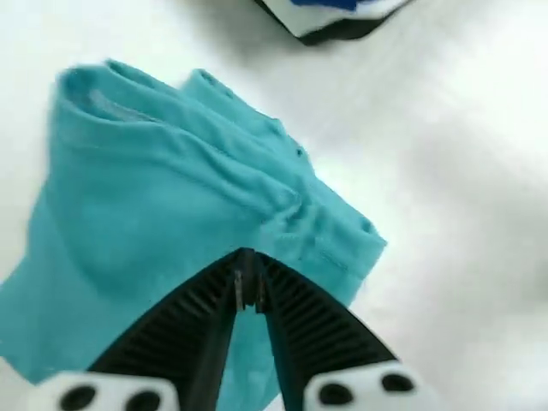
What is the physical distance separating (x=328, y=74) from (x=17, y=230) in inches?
6.84

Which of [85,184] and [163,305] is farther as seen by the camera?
[85,184]

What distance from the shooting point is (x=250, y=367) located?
19.9 cm

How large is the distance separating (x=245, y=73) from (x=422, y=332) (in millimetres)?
157

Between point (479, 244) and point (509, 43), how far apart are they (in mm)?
94

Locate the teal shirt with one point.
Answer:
(154, 206)

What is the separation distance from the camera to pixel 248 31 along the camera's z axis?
0.585ft

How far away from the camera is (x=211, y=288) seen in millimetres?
109

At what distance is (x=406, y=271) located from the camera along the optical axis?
0.195 metres

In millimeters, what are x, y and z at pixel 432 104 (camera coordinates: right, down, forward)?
(74, -47, 181)

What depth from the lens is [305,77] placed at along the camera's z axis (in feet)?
0.594

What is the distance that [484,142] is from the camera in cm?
18.3

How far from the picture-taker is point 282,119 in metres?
0.184

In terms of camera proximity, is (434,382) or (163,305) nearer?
(163,305)

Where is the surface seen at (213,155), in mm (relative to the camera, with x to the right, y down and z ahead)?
(-27, -22, 173)

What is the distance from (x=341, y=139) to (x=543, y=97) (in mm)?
94

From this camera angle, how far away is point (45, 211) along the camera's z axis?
188mm

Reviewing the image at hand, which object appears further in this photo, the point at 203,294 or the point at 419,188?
the point at 419,188
